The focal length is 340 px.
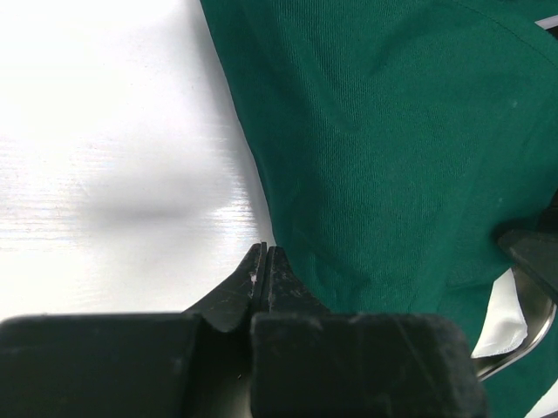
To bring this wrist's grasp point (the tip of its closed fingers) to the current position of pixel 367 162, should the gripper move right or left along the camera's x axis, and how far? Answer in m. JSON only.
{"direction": "right", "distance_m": 0.042}

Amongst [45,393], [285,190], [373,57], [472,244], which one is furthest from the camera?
[472,244]

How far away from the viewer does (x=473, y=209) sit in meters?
0.187

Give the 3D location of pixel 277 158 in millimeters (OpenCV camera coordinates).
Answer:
(-2, -25, 153)

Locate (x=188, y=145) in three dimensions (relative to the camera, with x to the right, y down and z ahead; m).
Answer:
(-0.043, -0.031, 0.157)

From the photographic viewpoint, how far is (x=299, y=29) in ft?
0.416

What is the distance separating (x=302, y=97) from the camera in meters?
0.134

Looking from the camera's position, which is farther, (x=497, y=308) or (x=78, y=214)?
(x=497, y=308)

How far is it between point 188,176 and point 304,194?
2.20 inches

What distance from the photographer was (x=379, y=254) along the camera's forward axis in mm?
158

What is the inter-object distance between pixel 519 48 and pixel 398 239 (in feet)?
0.365

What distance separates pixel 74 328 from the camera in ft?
0.108

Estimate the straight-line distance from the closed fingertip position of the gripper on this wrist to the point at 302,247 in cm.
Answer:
2.4

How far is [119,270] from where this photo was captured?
16.6 cm

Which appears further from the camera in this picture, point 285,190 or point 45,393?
point 285,190

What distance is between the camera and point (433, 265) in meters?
0.179

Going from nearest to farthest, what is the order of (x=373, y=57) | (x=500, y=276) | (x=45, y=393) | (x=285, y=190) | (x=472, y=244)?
(x=45, y=393), (x=373, y=57), (x=285, y=190), (x=472, y=244), (x=500, y=276)

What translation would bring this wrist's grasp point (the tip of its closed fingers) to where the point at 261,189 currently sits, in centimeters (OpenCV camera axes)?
(-0.5, -2.9, 2.9)

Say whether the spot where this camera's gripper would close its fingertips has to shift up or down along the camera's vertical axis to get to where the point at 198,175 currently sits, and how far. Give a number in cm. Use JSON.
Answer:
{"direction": "up", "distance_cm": 3.5}

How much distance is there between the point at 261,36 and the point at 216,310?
0.105 metres

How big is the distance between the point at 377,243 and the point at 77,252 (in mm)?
138

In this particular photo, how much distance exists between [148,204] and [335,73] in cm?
10.1

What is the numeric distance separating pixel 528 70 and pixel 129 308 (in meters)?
0.235

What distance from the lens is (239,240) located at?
0.184 m

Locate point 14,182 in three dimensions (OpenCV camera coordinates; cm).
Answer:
(-10.8, -1.3, 13.6)

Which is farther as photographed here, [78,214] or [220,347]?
[78,214]

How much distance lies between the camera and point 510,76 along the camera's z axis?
0.166m
